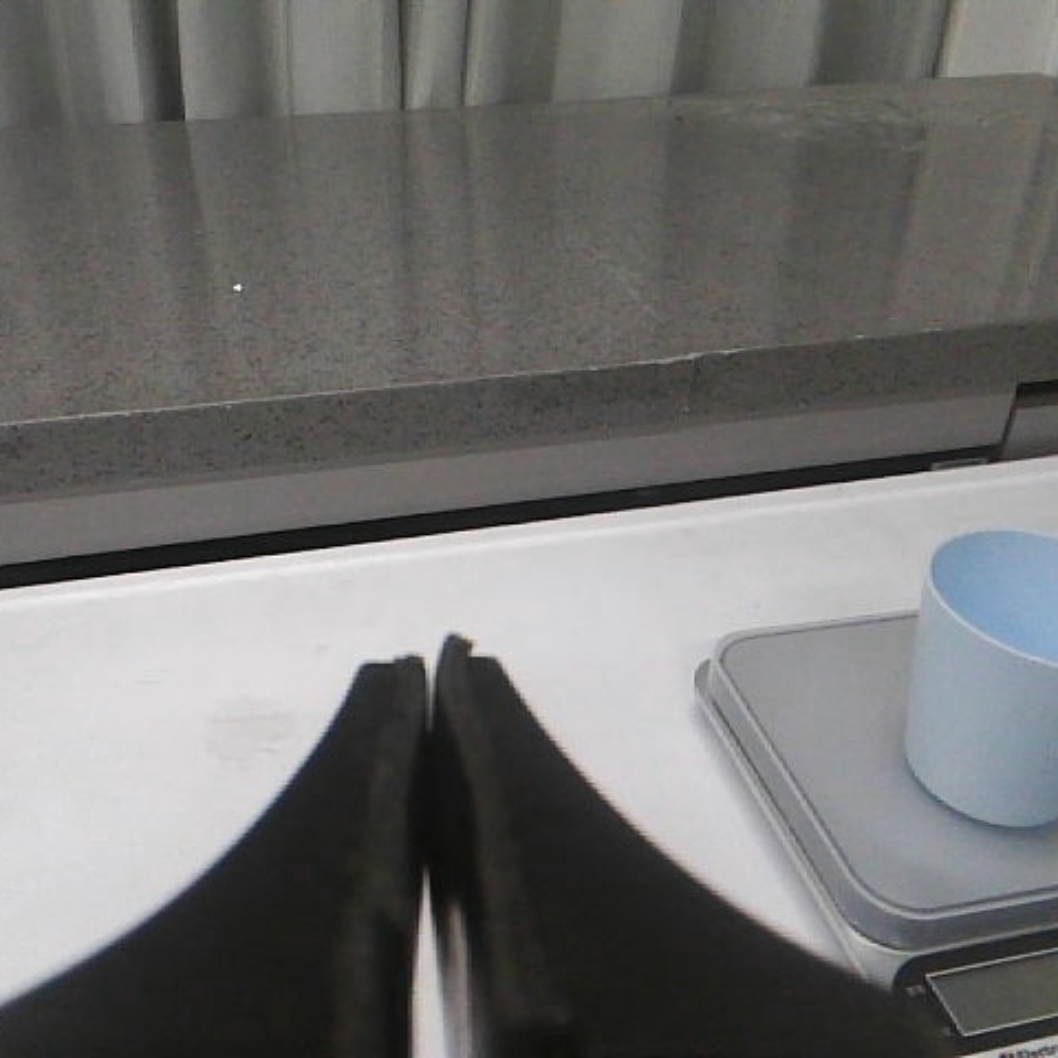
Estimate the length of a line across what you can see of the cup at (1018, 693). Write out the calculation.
Actual size ≈ 10.0 cm
Edge pixels: (1018, 532), (1018, 825)
Apparent size = 825 - 532 = 293 px
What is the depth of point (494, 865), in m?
0.079
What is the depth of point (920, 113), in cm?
108.0
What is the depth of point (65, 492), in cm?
54.3
